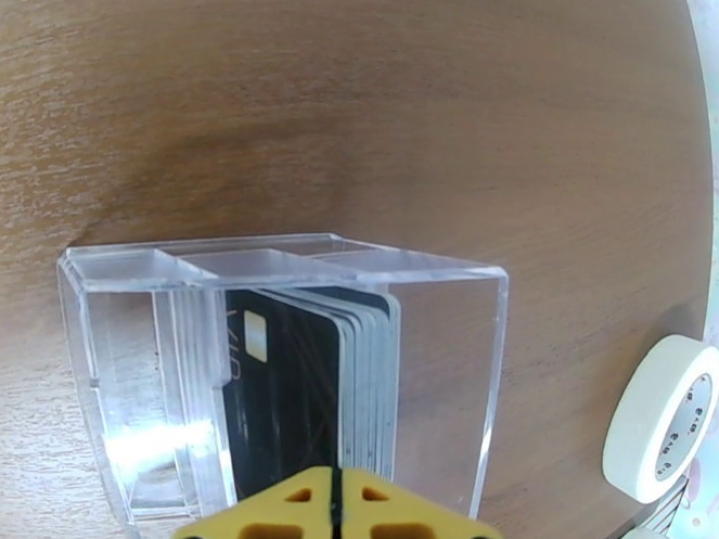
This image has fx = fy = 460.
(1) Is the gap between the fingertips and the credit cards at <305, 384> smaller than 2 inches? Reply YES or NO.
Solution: YES
